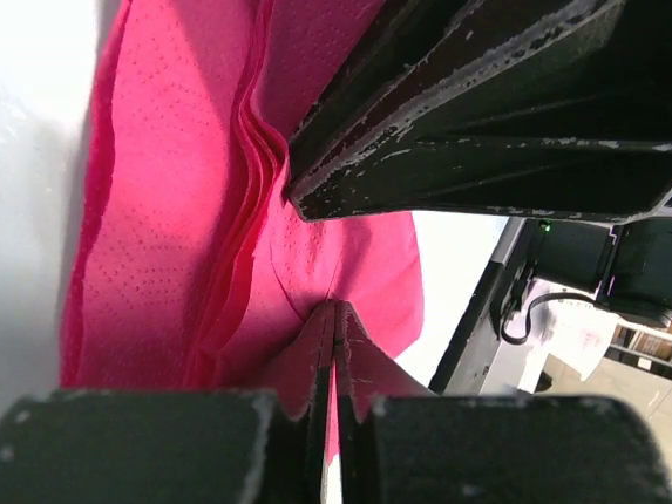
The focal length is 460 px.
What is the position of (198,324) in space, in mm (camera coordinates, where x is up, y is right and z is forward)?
(-17, -32, 105)

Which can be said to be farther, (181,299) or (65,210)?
(181,299)

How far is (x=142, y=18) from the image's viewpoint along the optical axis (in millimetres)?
75

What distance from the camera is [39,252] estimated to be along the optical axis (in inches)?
2.90

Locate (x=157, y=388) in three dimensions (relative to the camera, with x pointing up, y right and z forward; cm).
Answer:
(-3.0, -3.9, 10.1)

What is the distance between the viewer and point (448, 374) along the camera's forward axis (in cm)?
33.8

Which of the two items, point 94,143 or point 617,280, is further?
point 617,280

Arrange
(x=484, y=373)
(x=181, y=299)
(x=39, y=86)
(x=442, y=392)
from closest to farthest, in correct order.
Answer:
(x=39, y=86) < (x=181, y=299) < (x=442, y=392) < (x=484, y=373)

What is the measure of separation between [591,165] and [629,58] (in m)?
0.026

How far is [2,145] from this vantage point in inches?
2.57

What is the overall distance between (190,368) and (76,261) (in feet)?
0.126

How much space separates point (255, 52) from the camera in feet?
0.312

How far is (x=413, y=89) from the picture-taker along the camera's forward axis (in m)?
0.081

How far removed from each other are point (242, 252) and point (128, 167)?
31mm

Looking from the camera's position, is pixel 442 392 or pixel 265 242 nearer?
pixel 265 242

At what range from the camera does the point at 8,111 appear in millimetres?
65

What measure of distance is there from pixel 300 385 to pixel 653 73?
8.7 centimetres

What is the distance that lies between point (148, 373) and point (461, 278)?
23.1 cm

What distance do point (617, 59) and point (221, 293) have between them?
0.090 meters

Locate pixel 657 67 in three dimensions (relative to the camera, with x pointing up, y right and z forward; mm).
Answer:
(34, 59, 84)

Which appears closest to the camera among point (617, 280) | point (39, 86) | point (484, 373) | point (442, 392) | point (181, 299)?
point (39, 86)

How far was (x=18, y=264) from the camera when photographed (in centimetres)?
7.1

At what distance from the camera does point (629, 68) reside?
83 mm
